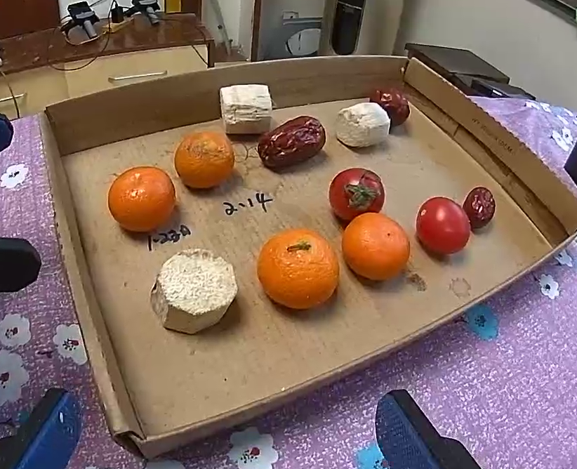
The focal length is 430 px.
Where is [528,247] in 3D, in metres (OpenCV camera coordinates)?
(0.165, 0.005, 0.263)

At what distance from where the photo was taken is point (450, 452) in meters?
0.08

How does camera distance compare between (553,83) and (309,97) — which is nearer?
(309,97)

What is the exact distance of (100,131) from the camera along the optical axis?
0.25 metres

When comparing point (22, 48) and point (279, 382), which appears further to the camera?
point (22, 48)

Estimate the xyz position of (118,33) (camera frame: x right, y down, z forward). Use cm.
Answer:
(-68.9, -88.2, 161.0)

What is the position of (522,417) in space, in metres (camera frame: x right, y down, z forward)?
(0.118, 0.084, 0.175)

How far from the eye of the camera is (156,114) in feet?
0.87

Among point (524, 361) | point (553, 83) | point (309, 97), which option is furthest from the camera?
point (553, 83)

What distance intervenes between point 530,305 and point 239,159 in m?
0.20

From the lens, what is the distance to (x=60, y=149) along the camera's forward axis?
240 mm

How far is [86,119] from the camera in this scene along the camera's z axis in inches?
9.45

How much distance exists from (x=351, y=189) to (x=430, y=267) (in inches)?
2.51

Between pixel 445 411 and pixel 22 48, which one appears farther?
pixel 22 48

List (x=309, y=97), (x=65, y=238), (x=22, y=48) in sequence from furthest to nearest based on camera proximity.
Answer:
(x=22, y=48) → (x=309, y=97) → (x=65, y=238)

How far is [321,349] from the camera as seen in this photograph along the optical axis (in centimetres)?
18.4

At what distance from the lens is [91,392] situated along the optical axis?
151mm

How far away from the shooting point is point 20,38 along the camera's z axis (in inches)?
60.29

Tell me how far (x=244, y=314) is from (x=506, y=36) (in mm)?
1746

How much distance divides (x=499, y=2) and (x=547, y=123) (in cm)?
140.5

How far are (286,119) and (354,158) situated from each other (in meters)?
0.06

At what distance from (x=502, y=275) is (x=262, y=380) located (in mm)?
161

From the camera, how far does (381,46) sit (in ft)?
6.10
